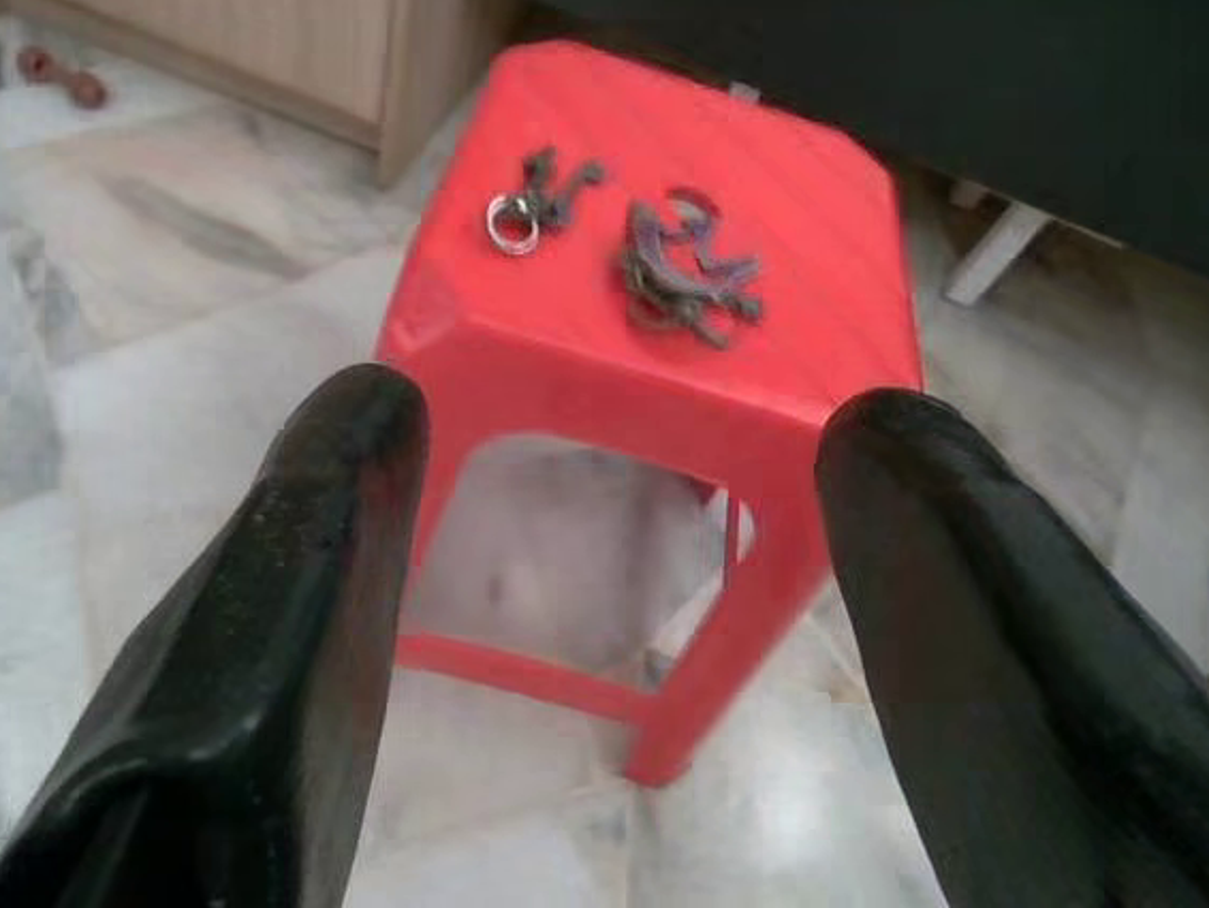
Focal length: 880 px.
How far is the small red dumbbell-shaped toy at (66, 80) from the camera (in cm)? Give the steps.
Physical span ≈ 11.4 cm
Edge pixels: (17, 55), (104, 101)
Apparent span = √((104 − 17)² + (101 − 55)²) = 98 px
Depth = focal length × physical span / apparent span = 880 × 11.4 / 98 = 102.4 cm
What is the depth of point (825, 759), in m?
0.781
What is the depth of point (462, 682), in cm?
73.8
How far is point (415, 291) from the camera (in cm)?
40.9
